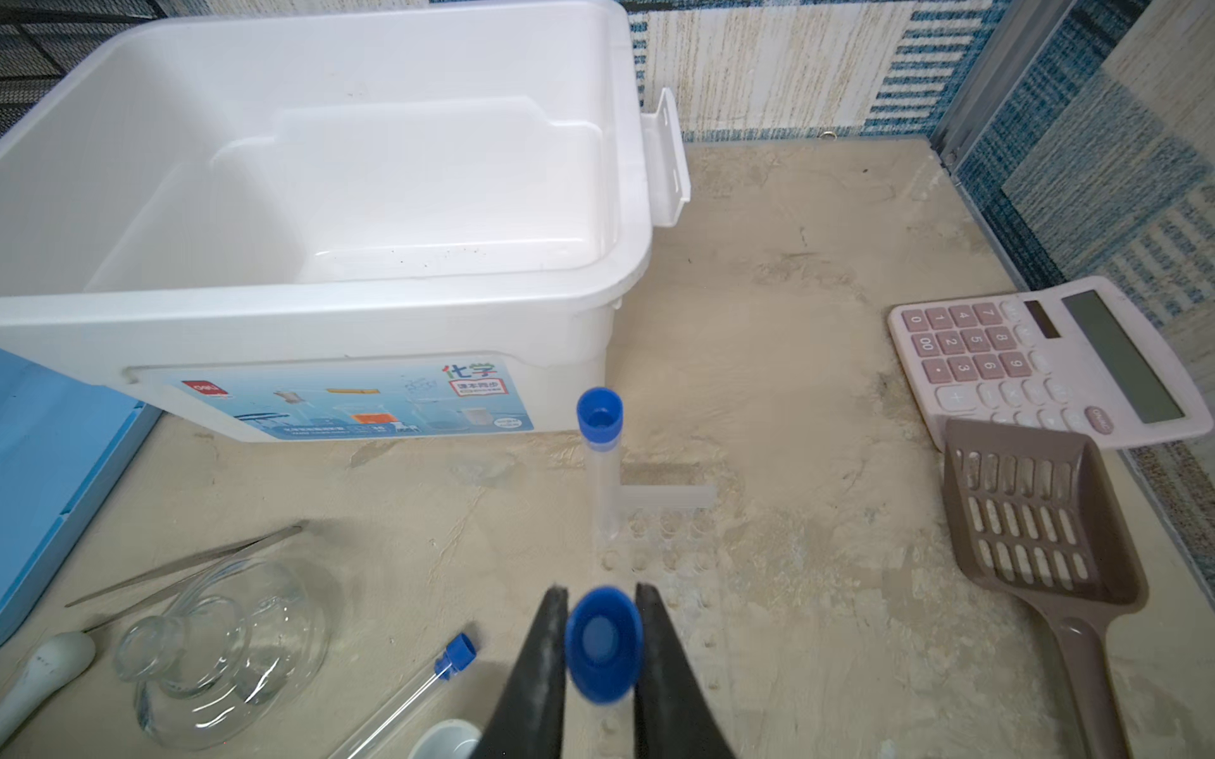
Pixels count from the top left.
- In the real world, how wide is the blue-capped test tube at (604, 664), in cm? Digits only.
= 1.3
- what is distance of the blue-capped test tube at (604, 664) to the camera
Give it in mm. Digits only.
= 71
